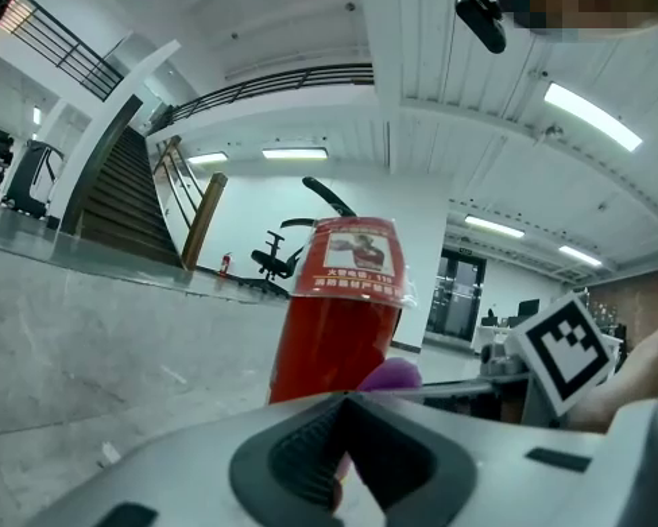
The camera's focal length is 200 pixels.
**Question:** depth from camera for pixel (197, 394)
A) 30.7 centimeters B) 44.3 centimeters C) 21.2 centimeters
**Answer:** B

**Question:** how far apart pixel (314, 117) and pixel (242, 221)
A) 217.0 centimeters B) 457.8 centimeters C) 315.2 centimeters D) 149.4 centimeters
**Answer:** A

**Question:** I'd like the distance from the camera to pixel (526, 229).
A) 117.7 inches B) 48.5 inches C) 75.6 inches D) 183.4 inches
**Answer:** A

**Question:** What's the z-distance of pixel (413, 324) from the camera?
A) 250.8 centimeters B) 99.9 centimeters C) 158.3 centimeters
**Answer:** A

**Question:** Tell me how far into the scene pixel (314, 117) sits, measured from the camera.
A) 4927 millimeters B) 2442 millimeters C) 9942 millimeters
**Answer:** B

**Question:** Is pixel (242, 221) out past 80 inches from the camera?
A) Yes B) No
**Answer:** A

